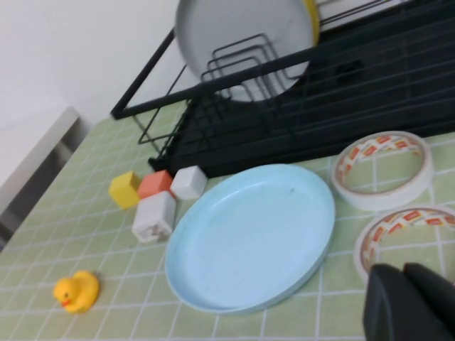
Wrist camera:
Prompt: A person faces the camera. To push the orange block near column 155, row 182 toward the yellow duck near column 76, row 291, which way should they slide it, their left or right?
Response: Right.

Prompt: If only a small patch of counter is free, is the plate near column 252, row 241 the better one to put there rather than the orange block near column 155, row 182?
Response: No.

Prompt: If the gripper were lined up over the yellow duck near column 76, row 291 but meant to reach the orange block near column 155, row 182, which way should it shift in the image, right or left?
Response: Right.

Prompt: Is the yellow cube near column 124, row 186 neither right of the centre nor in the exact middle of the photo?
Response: Yes.

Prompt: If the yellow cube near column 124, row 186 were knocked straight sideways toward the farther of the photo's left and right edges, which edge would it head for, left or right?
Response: Right.

